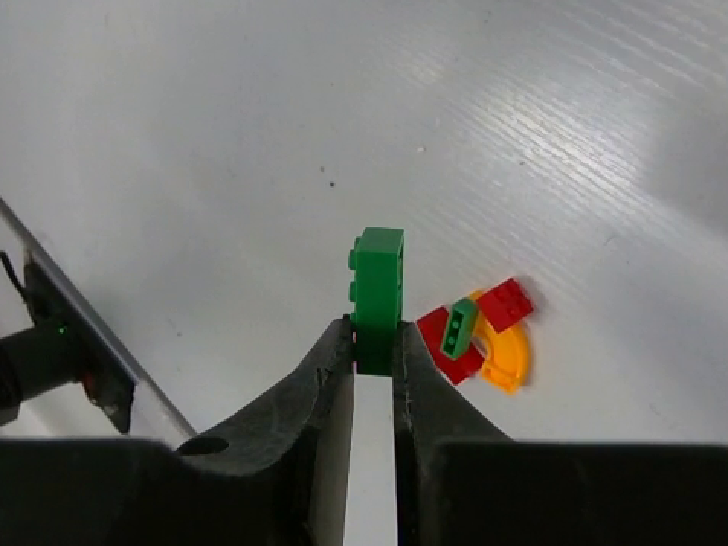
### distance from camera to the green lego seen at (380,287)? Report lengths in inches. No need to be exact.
Approximately 5in

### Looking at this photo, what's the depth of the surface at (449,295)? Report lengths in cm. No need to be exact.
Approximately 26cm

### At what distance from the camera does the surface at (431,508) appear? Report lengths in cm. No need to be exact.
Approximately 3cm

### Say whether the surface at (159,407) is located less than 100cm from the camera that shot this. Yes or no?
Yes

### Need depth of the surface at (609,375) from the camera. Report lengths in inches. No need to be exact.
Approximately 9in

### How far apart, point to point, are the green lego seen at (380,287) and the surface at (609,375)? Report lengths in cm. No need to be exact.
Approximately 13cm

